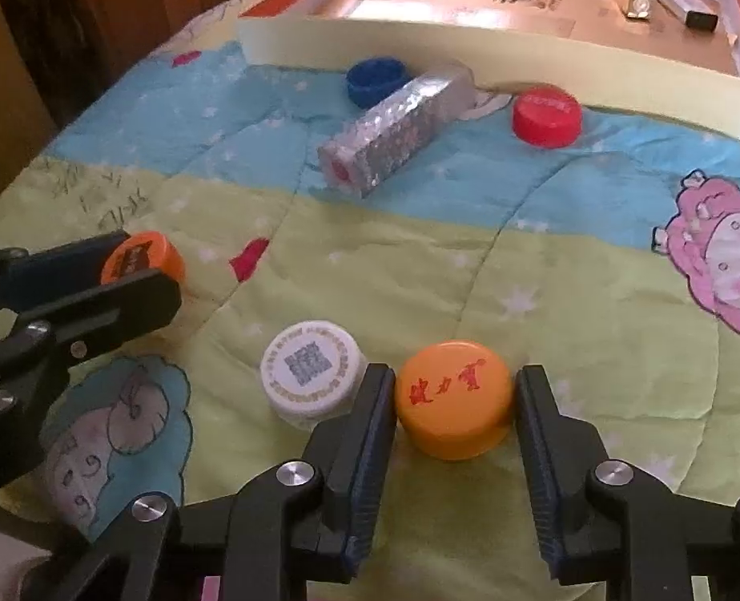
Is the surface at (162, 392) more in the foreground than the surface at (701, 337)?
Nope.
Estimate depth: the QR code at (313, 369). Report lengths in centimeters.
Roughly 13.4 cm.
Need depth of the cartoon quilt at (629, 264) from the camera. Report lengths in centimeters.
14.5 cm, roughly.
